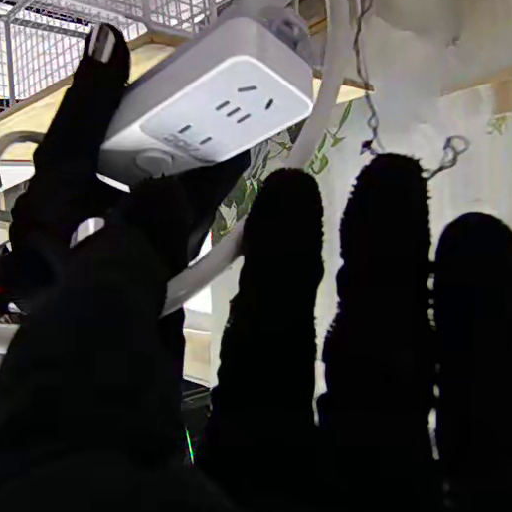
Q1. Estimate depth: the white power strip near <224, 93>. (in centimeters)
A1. 21.7 cm from the camera.

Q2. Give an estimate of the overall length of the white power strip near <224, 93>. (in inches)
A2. It measures roughly 4.0 in.

